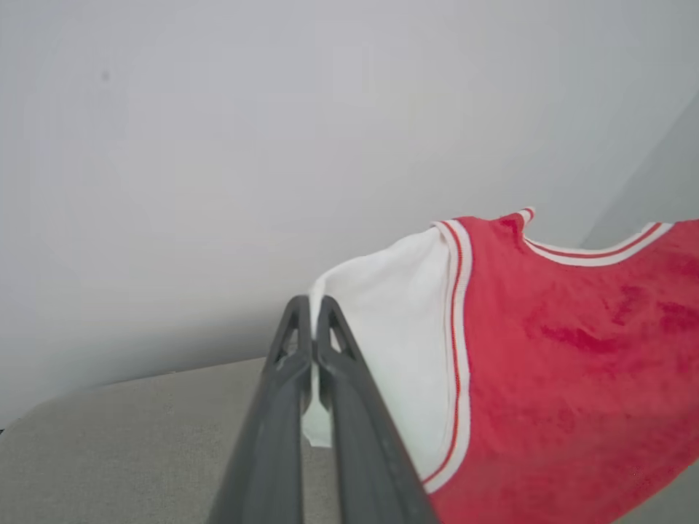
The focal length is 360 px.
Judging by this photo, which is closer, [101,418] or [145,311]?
[101,418]

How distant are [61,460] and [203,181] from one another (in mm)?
336

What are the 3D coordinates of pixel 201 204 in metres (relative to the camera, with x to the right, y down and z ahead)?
(-0.180, -0.070, 0.417)

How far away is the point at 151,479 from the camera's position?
1.146 feet

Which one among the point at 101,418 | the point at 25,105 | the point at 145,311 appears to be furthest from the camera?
the point at 145,311

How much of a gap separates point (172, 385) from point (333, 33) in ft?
1.434

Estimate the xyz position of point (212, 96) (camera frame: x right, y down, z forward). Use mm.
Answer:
(-137, -167, 342)

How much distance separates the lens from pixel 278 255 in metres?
0.517

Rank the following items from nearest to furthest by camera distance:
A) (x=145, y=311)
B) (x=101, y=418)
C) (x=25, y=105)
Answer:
(x=25, y=105) → (x=101, y=418) → (x=145, y=311)

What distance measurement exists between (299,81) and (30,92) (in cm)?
25.1

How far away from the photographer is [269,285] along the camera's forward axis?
1.820ft

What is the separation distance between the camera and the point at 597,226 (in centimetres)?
75.2

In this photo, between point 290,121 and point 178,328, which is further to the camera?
point 178,328

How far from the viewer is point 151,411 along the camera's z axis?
397 mm

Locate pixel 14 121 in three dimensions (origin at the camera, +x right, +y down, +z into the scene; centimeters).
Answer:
(-31.2, -13.1, 29.1)

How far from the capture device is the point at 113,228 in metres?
0.397

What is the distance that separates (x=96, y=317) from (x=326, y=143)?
41.0 centimetres

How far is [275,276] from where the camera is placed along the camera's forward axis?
1.788 ft

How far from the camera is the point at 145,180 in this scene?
372 mm

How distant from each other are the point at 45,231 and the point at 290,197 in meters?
0.288

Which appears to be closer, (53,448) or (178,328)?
(53,448)

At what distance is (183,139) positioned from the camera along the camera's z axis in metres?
0.358

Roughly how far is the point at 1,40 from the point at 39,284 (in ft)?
0.953
